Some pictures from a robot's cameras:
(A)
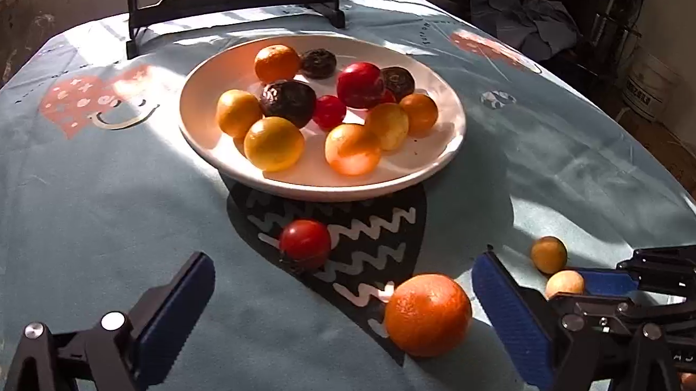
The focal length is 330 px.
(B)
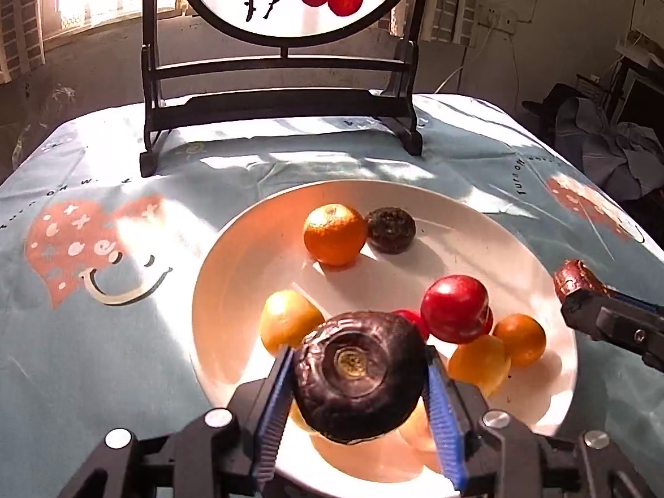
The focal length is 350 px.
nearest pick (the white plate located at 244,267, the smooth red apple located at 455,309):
smooth red apple
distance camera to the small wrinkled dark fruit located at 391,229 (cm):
27
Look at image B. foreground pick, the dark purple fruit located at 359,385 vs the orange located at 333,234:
dark purple fruit
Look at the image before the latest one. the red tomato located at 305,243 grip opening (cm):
3
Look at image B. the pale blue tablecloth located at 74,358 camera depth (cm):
17
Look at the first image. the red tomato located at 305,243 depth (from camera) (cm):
17
